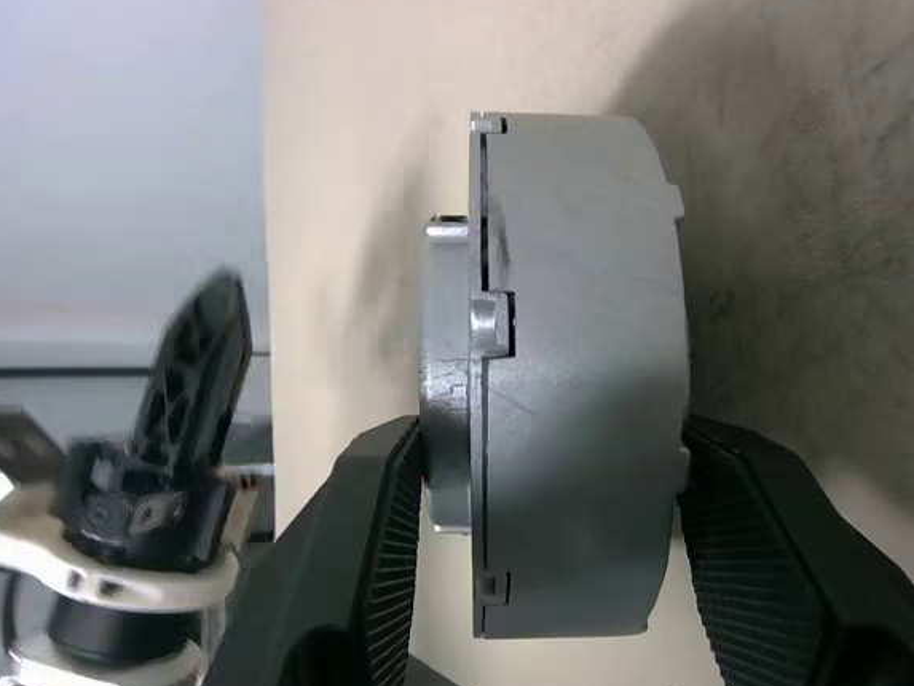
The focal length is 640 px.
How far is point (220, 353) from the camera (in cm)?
20.0
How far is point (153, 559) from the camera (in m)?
0.210
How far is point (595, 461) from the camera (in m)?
0.080
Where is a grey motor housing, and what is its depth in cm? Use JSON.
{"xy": [555, 359], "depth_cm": 7.9}
